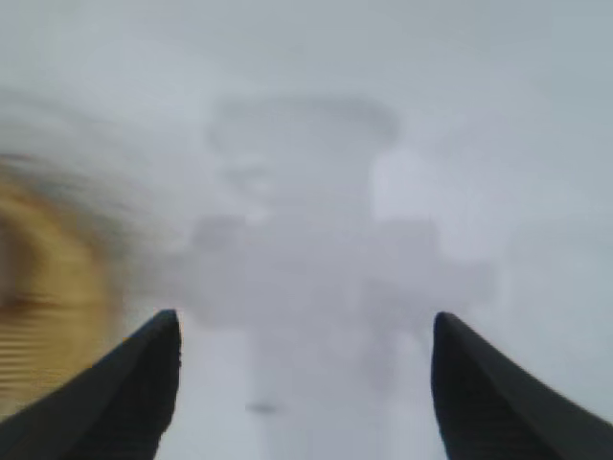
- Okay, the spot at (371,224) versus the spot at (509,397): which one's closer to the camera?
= spot at (509,397)
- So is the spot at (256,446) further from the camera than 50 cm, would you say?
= Nope.
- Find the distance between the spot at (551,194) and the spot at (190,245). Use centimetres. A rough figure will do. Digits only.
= 18
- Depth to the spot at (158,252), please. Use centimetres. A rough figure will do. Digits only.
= 25
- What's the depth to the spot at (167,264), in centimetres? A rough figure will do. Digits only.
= 25
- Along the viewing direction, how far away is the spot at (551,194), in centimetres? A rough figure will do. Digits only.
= 24
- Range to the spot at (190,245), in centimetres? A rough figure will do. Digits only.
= 25
